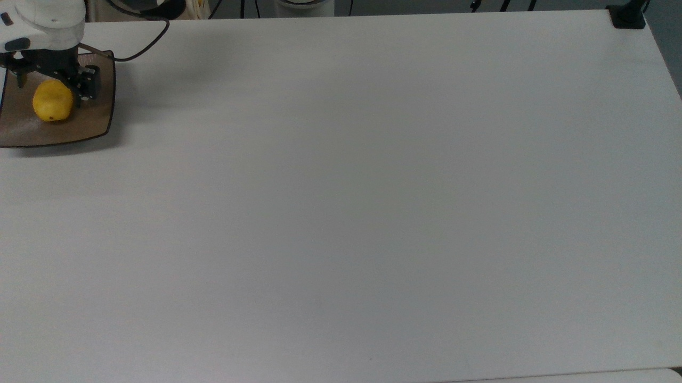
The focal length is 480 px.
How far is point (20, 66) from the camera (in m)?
0.774
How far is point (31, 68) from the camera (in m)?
0.766
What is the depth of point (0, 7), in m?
0.652
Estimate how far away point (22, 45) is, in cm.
66.5
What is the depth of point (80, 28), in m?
0.694
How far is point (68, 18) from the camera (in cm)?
65.9
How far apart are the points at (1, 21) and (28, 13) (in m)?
0.044
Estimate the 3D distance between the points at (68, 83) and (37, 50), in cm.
9.3
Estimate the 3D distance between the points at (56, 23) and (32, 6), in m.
0.032
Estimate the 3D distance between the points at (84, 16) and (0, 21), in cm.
10.3
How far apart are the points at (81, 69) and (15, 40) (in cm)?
13.4
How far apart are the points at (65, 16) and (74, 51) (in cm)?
9.7
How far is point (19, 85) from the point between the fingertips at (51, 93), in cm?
4.8
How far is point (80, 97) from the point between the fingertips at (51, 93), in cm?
5.8
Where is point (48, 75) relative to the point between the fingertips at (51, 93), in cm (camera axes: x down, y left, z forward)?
-1.8, -2.9, -5.7
